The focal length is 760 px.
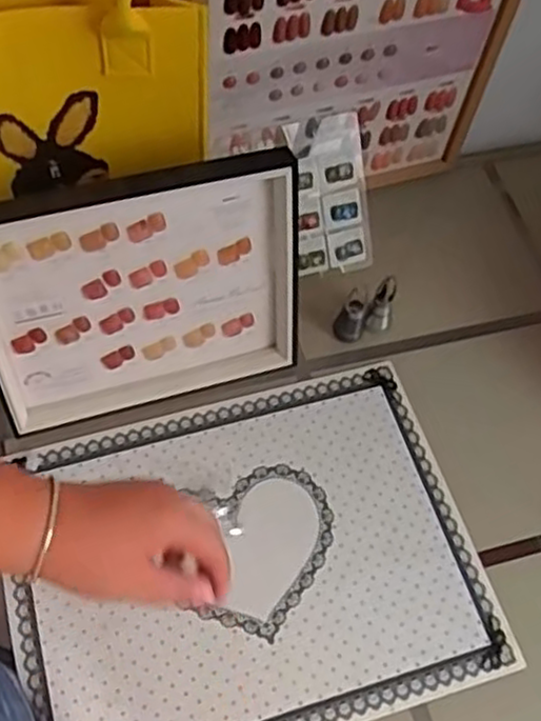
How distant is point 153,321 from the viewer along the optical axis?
0.667 meters

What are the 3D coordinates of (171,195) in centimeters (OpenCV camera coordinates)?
(-7.8, -13.0, 58.8)

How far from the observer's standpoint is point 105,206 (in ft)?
1.893

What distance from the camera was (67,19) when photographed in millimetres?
541

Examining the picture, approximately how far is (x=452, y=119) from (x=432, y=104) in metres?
0.045

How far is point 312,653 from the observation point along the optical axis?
0.623 m

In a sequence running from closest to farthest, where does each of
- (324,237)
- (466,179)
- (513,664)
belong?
(513,664)
(324,237)
(466,179)

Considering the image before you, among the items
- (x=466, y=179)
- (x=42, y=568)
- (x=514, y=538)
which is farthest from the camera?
(x=466, y=179)

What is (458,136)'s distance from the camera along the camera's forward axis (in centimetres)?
84.8

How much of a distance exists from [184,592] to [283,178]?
322mm

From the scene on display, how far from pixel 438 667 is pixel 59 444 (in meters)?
0.380

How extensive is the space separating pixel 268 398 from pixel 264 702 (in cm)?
26.5

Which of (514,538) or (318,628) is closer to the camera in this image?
(318,628)

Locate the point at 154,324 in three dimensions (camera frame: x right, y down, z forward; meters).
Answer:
(-0.104, -0.032, 0.670)

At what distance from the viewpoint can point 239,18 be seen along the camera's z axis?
61.1cm

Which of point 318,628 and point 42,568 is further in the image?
point 318,628

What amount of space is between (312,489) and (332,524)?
36mm

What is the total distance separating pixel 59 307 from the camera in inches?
24.61

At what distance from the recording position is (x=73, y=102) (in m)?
0.606

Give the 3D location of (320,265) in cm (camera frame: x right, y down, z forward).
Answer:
(5.2, -9.9, 79.3)

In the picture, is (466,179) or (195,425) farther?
(466,179)

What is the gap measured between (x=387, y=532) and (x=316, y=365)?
176mm

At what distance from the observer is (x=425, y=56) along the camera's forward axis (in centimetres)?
72.2
